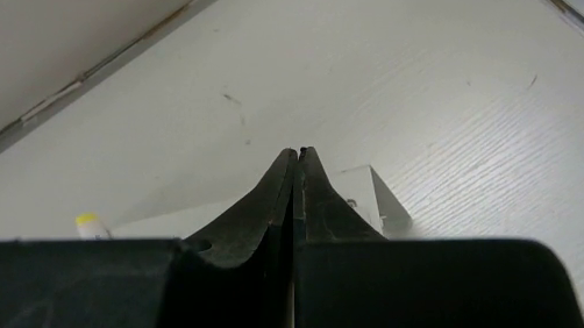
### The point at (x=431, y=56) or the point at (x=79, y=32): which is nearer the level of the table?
the point at (x=431, y=56)

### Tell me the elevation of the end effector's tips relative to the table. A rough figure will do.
roughly 8 inches

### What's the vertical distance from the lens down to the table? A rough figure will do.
roughly 13 inches

